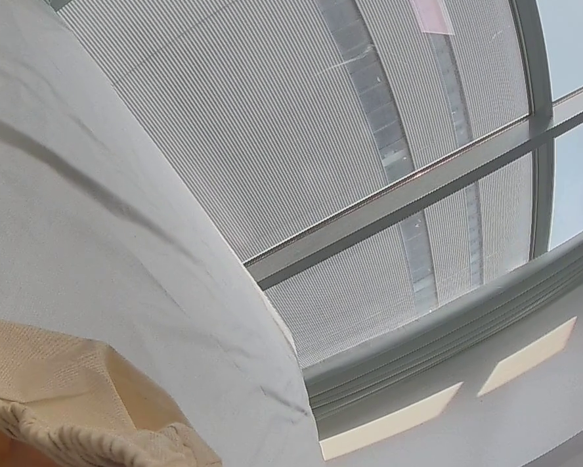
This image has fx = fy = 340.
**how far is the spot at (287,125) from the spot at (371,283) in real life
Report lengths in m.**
approximately 0.86 meters

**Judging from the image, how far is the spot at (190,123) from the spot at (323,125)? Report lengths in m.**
approximately 0.52 meters

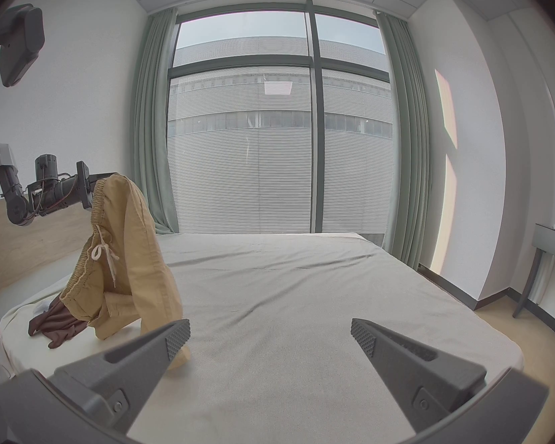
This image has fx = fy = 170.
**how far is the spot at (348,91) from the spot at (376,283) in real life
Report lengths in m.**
approximately 1.65 meters

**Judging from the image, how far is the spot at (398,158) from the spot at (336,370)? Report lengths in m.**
approximately 1.68 meters

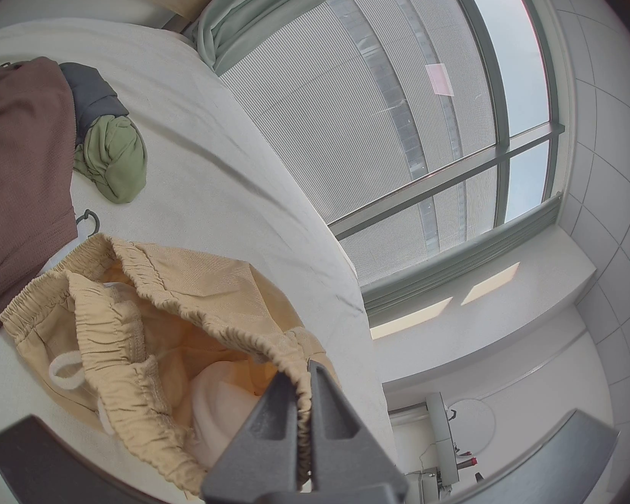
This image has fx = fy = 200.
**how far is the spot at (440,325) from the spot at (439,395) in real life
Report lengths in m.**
approximately 0.76 meters

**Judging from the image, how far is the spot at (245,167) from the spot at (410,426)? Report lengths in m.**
approximately 2.80 meters

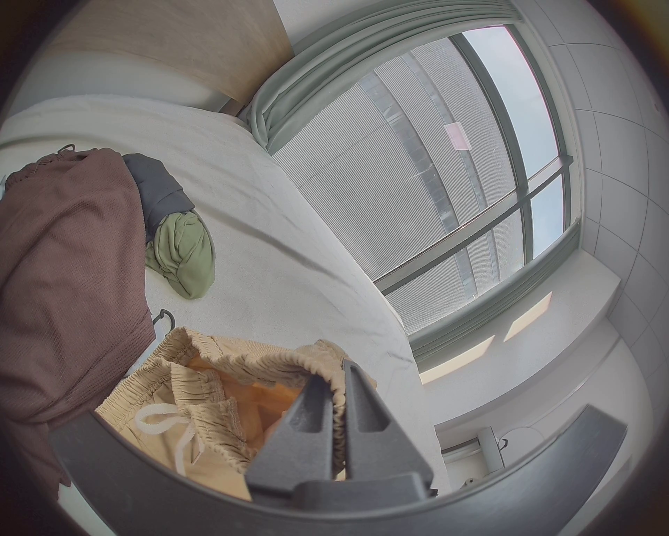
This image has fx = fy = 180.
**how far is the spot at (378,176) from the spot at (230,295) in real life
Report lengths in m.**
approximately 1.18 meters

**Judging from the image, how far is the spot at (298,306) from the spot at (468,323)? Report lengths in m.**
approximately 1.95 meters

